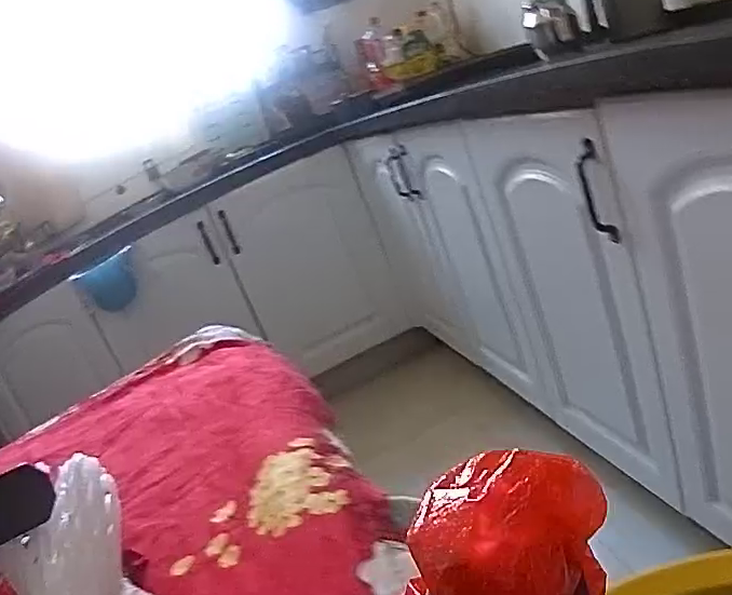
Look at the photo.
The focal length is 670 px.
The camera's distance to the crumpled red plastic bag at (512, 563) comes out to 0.3 ft.
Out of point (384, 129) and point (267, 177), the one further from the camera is point (267, 177).
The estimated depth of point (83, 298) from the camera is 5.7 ft.
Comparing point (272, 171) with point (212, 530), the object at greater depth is point (272, 171).
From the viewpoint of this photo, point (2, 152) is 6.9 ft away.
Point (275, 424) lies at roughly 1.6 ft from the camera.
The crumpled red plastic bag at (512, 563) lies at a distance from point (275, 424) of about 1.3 ft.
